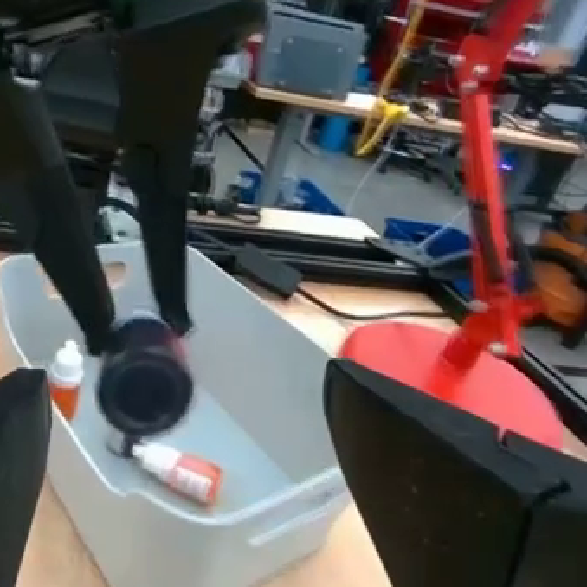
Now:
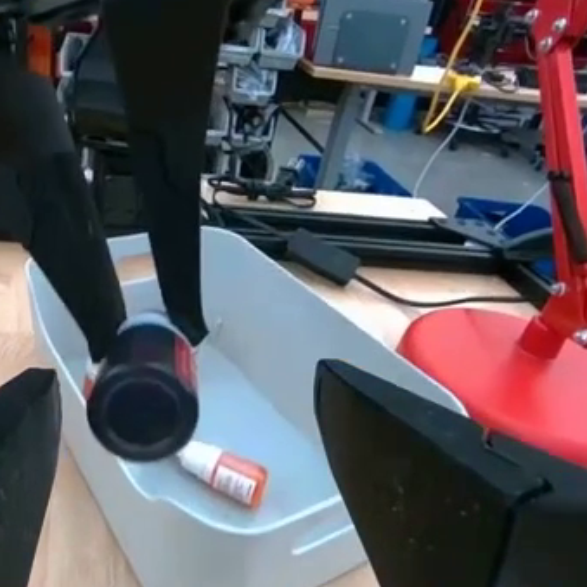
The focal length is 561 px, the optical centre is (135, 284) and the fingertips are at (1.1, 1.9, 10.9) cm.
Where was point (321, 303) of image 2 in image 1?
[272, 314]
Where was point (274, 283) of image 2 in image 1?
[228, 293]
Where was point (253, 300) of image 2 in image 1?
[208, 310]
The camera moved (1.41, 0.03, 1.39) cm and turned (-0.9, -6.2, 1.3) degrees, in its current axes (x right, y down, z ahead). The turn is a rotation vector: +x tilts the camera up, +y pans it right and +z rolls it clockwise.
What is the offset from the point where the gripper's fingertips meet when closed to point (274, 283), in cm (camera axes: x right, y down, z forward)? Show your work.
Same point in image 1: (228, 293)
Lens distortion: small
Without the rotation = (228, 293) rotated by (0.9, 6.2, -1.3) degrees = (292, 281)
Shift in x = 292 - 274 = 18 px
Pixels from centre = 292 - 135 = 157 px
Depth = (focal length * move right - pixels from centre * move ahead) / shift = (561 * 1.41 - 157 * 1.39) / 18 = (791.01 - 218.23) / 18 = 572.78 / 18 = 31.8 cm
Right of the camera = (x - centre x) * depth / focal length = (274 - 135) * 31.8 / 561 = 7.9 cm
Down from the camera = (y - centre y) * depth / focal length = (283 - 284) * 31.8 / 561 = -0.1 cm
Offset = (right, down, depth) - fingertips = (7.9, -0.1, 31.8) - (1.1, 1.9, 10.9) = (6.8, -2.0, 20.9) cm
Would closing now pinch that exact spot? no
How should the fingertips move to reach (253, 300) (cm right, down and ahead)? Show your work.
Same point in image 1: (208, 310)
Lens distortion: small
Without the rotation = (208, 310) rotated by (0.9, 6.2, -1.3) degrees = (271, 299)
Shift in x = 271 - 253 = 18 px
Pixels from centre = 271 - 135 = 136 px
Depth = (focal length * move right - pixels from centre * move ahead) / shift = (561 * 1.41 - 136 * 1.39) / 18 = (791.01 - 189.04) / 18 = 601.97 / 18 = 33.4 cm
Right of the camera = (x - centre x) * depth / focal length = (253 - 135) * 33.4 / 561 = 7.0 cm
Down from the camera = (y - centre y) * depth / focal length = (300 - 284) * 33.4 / 561 = 1.0 cm
Offset = (right, down, depth) - fingertips = (7.0, 1.0, 33.4) - (1.1, 1.9, 10.9) = (5.9, -0.9, 22.5) cm
Would closing now pinch that exact spot? no
